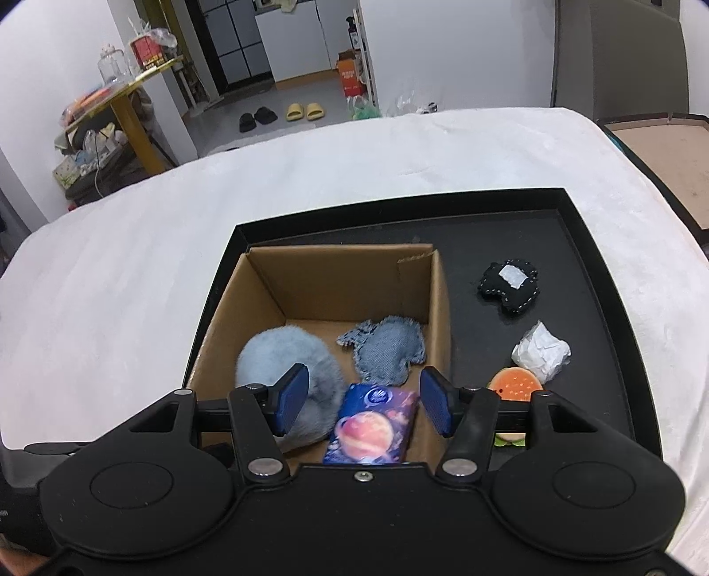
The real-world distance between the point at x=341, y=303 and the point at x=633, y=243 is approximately 0.369 m.
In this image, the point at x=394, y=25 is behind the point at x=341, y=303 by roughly 0.827 m.
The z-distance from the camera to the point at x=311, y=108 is 1.731 m.
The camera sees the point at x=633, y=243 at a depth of 0.313 m.
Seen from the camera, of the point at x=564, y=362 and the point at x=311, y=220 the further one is the point at x=311, y=220.
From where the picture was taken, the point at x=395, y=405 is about 0.233 m away.
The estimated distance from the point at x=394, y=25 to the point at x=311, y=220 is 1.310 m.
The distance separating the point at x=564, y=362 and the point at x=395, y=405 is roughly 0.155 m.
